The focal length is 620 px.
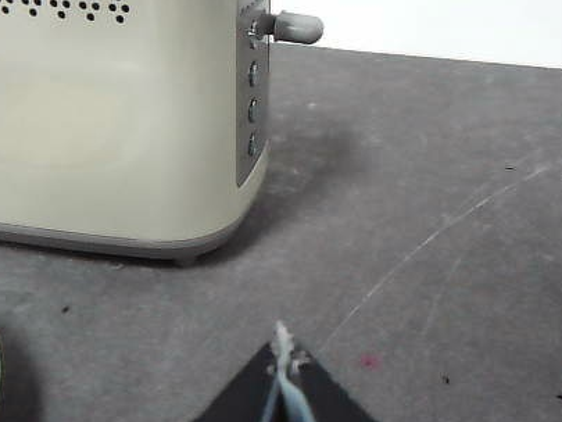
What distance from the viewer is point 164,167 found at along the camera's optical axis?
0.319 m

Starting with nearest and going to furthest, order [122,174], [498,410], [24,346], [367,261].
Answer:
[498,410], [24,346], [122,174], [367,261]

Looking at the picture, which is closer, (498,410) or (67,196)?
(498,410)

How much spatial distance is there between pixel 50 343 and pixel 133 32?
152mm

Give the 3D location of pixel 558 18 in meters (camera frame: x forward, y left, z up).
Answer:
(0.697, -0.304, 0.210)

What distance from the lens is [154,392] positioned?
27.9 cm

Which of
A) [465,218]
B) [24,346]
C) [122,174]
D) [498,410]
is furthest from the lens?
[465,218]

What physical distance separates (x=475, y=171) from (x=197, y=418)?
0.429 meters

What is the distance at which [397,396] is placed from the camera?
28.3cm

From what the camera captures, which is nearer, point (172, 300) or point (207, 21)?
point (207, 21)

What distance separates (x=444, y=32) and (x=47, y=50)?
0.538m

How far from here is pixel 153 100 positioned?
0.986 feet

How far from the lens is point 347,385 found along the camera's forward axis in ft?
0.945

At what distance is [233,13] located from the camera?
11.95 inches

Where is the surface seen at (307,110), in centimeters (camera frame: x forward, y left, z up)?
(58.0, -2.4, 9.3)

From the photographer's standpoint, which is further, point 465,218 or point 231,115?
point 465,218

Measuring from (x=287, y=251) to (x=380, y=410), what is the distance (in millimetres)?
128

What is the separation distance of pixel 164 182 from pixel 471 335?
177mm

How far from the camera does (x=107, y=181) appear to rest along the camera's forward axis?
32.4 centimetres

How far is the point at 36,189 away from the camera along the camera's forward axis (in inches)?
13.12

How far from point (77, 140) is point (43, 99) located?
24 millimetres

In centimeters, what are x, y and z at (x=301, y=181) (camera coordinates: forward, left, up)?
(46.0, -1.5, 2.2)

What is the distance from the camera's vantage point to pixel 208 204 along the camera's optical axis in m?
0.338
